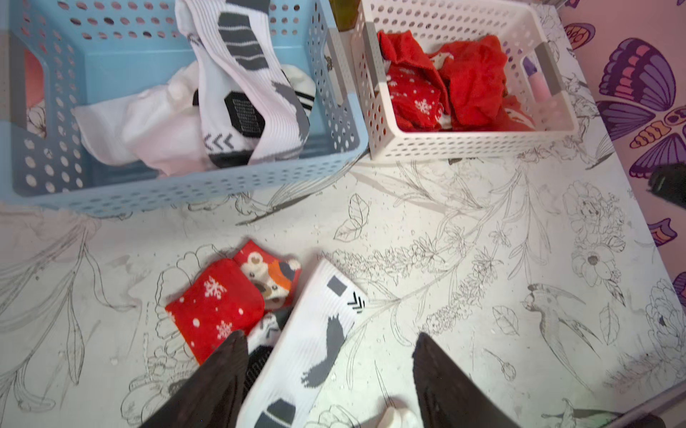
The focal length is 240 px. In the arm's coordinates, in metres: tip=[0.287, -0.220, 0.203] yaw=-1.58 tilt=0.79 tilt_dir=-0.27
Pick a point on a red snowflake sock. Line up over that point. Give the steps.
Red snowflake sock: at (215, 307)
Going straight down, the gripper lands at: (291, 307)
Offset right in the picture ~ -0.073 m
Offset up in the picture ~ 0.001 m
Picture right, in the arm's axes = (cos(yaw), sin(yaw)) = (cos(-1.58), sin(-1.58)) = (-0.009, -1.000)
Picture up, in the arm's axes = (-sin(yaw), cos(yaw)) = (1.000, -0.009)
Move = offset right * picture right + offset up * picture up = -0.073 * (-0.009, -1.000) + 0.001 * (1.000, -0.009) = (0.002, 0.073) m
Target = tip + move = (0.287, -0.220) + (0.002, 0.073) = (0.289, -0.147) m
Distance to move = sqrt(0.002**2 + 0.073**2) = 0.073 m
Lined up already (within 0.02 m)? 0.073 >= 0.02, so no
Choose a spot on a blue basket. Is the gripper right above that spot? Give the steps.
Blue basket: at (186, 189)
Going straight down, the gripper lands at: (291, 307)
Offset right in the picture ~ -0.104 m
Offset up in the picture ~ 0.101 m
Picture right, in the arm's axes = (cos(yaw), sin(yaw)) = (cos(-1.58), sin(-1.58)) = (-0.009, -1.000)
Picture up, in the arm's axes = (-sin(yaw), cos(yaw)) = (1.000, -0.009)
Move = offset right * picture right + offset up * picture up = -0.104 * (-0.009, -1.000) + 0.101 * (1.000, -0.009) = (0.102, 0.103) m
Target = tip + move = (0.287, -0.220) + (0.102, 0.103) = (0.389, -0.117) m
Distance to move = sqrt(0.102**2 + 0.103**2) = 0.145 m
Lined up (within 0.02 m)? 0.145 >= 0.02, so no
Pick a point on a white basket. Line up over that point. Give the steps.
White basket: at (471, 144)
Going straight down, the gripper lands at: (291, 307)
Offset right in the picture ~ 0.218 m
Offset up in the picture ~ 0.184 m
Picture right, in the arm's axes = (cos(yaw), sin(yaw)) = (cos(-1.58), sin(-1.58)) = (-0.009, -1.000)
Picture up, in the arm's axes = (-sin(yaw), cos(yaw)) = (1.000, -0.009)
Move = offset right * picture right + offset up * picture up = 0.218 * (-0.009, -1.000) + 0.184 * (1.000, -0.009) = (0.182, -0.220) m
Target = tip + move = (0.287, -0.220) + (0.182, -0.220) = (0.469, -0.440) m
Distance to move = sqrt(0.182**2 + (-0.220)**2) = 0.286 m
Lined up already (within 0.02 m)? 0.286 >= 0.02, so no
